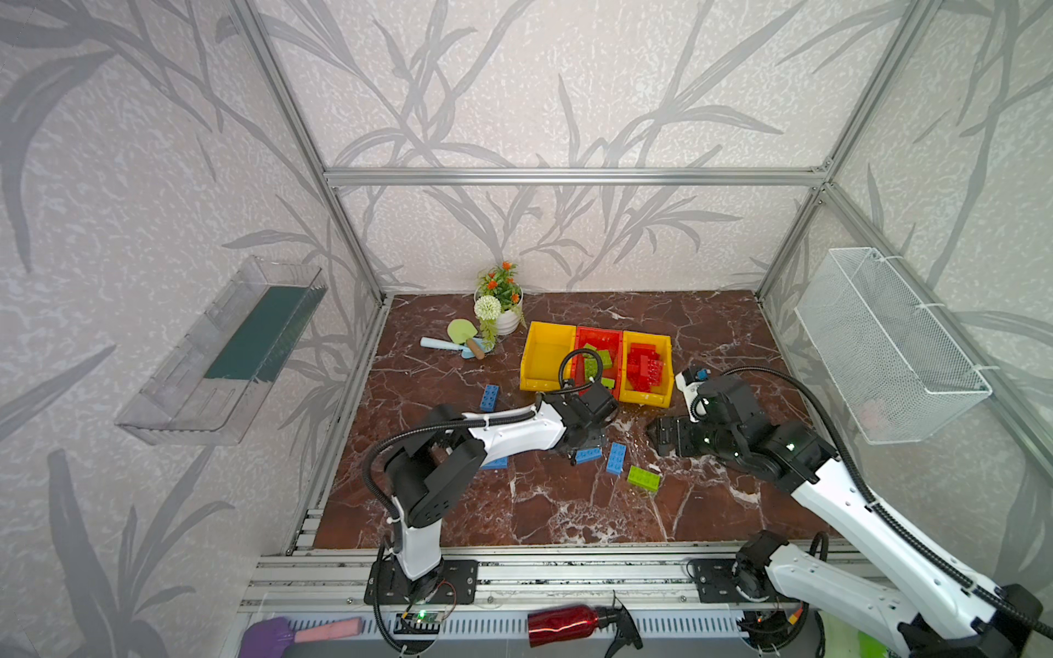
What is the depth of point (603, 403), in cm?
72.1
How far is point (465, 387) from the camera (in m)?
1.031
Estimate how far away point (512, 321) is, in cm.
108.3
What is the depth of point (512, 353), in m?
1.091
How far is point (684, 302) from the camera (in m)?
1.215
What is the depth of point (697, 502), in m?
0.848
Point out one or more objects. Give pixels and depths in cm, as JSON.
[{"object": "green brick", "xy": [639, 476], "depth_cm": 86.6}, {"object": "potted plant orange flowers", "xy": [498, 302], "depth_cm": 101.0}, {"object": "blue brick upright", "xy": [614, 465], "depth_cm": 88.1}, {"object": "green toy shovel", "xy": [460, 332], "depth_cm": 113.5}]
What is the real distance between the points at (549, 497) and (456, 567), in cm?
22.0
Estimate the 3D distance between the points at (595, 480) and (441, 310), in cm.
65.6
